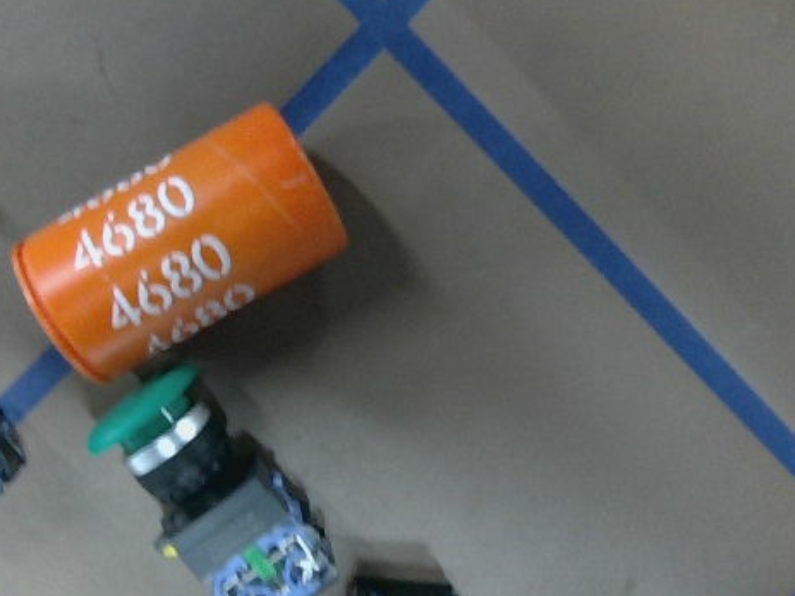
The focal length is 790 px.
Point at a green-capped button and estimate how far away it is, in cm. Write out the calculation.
Position in the image: (160, 402)
Opposite edges: (91, 453), (196, 378)
Size in the image = √((196 − 91)² + (453 − 378)²) = 129 px
Physical size ≈ 3.5 cm
Depth = focal length × physical size ÷ size in the image = 790 × 3.5 ÷ 129 = 21.4 cm
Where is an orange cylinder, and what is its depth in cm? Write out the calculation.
Position in the image: (222, 222)
Opposite edges: (41, 323), (314, 169)
Size in the image = √((314 − 41)² + (323 − 169)²) = 313 px
Physical size ≈ 7.9 cm
Depth = focal length × physical size ÷ size in the image = 790 × 7.9 ÷ 313 = 19.9 cm
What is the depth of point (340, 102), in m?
0.24
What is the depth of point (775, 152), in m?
0.25
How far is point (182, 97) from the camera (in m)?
0.24
